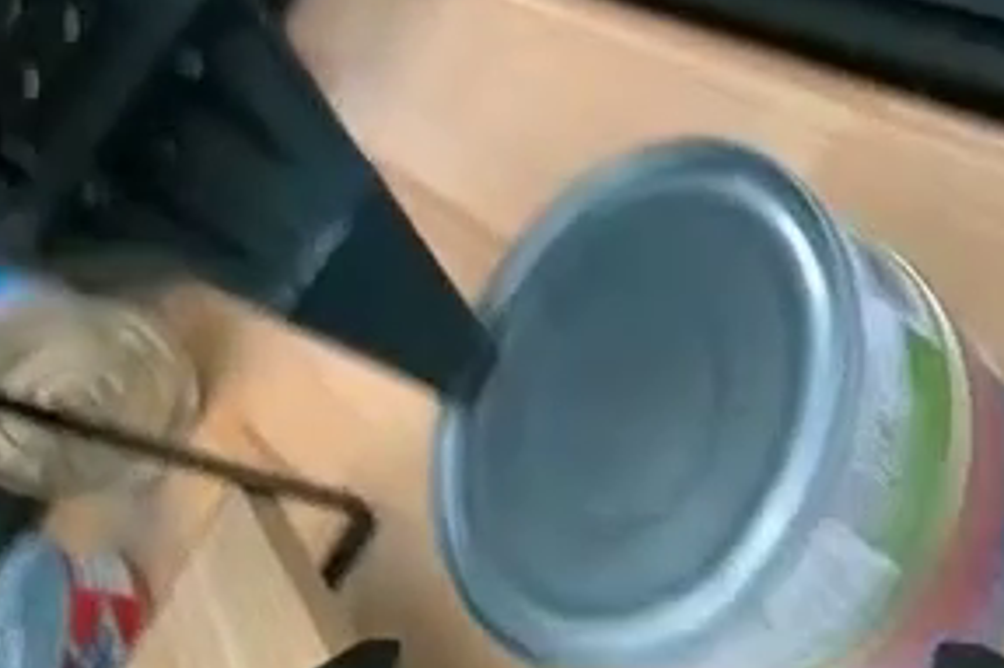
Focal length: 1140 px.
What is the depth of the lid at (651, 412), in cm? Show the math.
Actual span ≈ 8.5 cm
Opposite edges: (565, 664), (742, 148)
Span in the image = sqrt((742 - 565)^2 + (664 - 148)^2) = 546 px
Distance = focal length * actual span / span in the image = 1140 * 8.5 / 546 = 17.7 cm
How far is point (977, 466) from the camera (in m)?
0.18
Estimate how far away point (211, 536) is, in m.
0.32
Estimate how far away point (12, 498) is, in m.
0.52
